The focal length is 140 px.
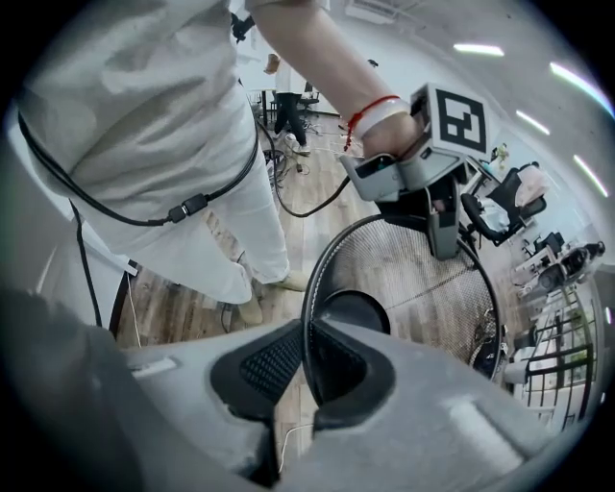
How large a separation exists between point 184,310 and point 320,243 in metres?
1.06

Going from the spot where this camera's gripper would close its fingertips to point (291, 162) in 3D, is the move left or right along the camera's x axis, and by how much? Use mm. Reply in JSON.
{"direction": "left", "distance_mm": 207}

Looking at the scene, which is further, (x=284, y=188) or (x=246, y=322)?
(x=284, y=188)

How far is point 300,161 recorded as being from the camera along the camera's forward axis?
164.8 centimetres

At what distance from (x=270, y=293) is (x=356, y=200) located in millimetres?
1120

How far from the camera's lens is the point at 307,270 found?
930 mm

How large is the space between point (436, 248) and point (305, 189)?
1341 mm

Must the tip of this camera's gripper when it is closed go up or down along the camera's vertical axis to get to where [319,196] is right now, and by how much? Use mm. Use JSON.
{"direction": "up", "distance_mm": 504}

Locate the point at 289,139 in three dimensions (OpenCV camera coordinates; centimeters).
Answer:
(-31.7, -170.3, 204.1)

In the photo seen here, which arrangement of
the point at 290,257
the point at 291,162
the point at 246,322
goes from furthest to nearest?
1. the point at 291,162
2. the point at 290,257
3. the point at 246,322

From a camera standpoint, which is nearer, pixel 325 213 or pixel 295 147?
pixel 325 213

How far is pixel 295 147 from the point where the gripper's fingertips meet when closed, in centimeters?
230.1

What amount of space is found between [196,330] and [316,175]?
1723 millimetres

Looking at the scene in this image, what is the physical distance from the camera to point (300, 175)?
1.48 meters

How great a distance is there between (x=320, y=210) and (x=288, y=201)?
0.30m

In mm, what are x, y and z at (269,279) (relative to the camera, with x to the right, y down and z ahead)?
(-185, 161, 649)

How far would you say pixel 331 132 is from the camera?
2.44m

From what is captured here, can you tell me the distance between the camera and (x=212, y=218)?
1.12m

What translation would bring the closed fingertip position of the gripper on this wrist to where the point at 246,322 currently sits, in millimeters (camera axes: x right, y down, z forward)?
(-360, 404, 642)

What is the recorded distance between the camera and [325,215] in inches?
46.65

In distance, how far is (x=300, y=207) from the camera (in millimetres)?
1223

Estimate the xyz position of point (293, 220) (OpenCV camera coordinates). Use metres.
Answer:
(-0.125, -0.191, 1.133)

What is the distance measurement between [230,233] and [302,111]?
4236 mm

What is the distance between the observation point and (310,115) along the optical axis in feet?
10.26

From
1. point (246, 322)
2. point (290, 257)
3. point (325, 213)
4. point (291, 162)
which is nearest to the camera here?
point (246, 322)

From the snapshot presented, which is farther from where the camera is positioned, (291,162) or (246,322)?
(291,162)

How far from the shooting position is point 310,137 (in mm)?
2160
